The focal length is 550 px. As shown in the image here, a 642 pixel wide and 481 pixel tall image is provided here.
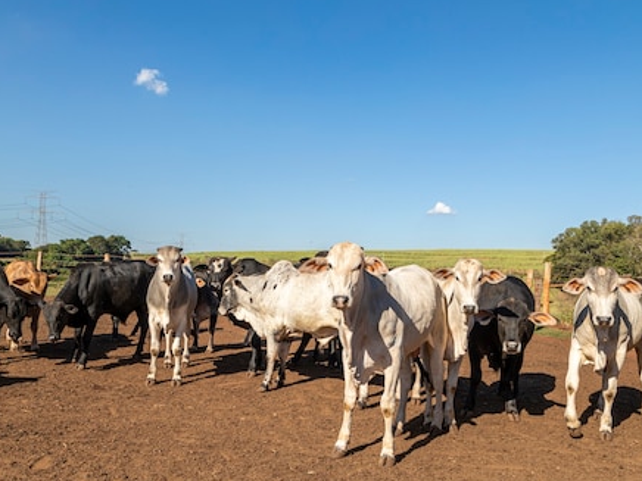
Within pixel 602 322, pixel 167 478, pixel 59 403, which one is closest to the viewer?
pixel 167 478

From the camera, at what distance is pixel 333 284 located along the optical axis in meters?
6.02

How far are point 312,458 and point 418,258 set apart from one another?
218 ft

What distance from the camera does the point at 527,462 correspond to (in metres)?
6.45

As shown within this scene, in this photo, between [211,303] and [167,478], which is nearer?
[167,478]

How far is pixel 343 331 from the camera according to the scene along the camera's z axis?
248 inches

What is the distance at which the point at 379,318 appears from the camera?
650cm

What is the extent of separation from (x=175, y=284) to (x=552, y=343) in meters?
12.7

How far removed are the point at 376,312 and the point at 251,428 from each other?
267 centimetres

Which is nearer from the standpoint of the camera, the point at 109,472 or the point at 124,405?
the point at 109,472

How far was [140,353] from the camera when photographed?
12754mm

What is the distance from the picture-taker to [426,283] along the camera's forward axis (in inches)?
300

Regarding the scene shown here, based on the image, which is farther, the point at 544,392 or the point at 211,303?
the point at 211,303

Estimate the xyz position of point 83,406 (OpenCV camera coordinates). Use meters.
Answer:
(-3.68, 2.58, 8.31)

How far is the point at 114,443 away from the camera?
668cm

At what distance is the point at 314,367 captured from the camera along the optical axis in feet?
41.0

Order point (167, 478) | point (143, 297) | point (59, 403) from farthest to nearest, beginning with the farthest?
point (143, 297) → point (59, 403) → point (167, 478)

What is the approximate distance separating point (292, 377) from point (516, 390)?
15.1ft

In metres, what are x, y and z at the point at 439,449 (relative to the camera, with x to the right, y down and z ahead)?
(1.52, 2.69, 6.92)

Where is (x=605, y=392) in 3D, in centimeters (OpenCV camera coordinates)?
(403, 215, 769)

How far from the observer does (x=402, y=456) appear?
6.58 m

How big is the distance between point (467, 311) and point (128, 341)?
35.2ft

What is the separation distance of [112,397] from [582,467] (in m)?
7.03
